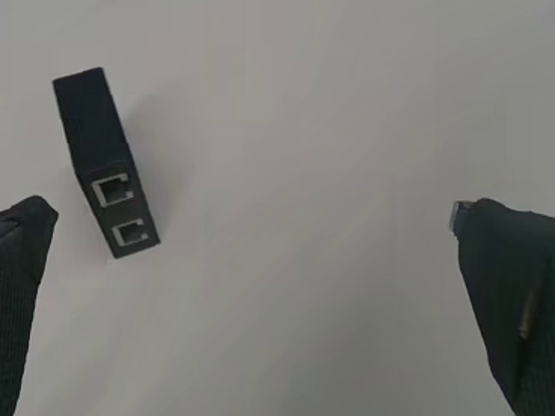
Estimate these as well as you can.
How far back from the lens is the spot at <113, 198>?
Somewhere near 7.2 in.
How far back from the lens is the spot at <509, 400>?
Somewhere near 3.5 in.
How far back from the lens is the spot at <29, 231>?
Somewhere near 3.4 in.
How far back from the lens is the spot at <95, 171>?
Somewhere near 6.7 in.
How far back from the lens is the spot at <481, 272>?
Somewhere near 3.7 in.
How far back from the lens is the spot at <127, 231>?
Somewhere near 7.8 in.
